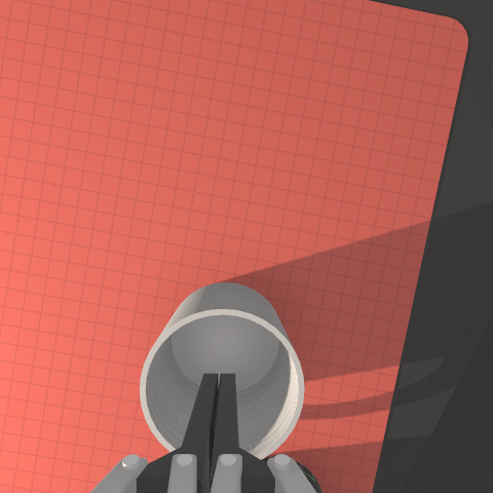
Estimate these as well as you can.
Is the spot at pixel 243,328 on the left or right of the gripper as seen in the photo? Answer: right
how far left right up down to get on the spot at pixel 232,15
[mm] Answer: 3 right, 214 up
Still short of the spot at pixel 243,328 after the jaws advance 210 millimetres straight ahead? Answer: no
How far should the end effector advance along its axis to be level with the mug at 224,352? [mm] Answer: 106
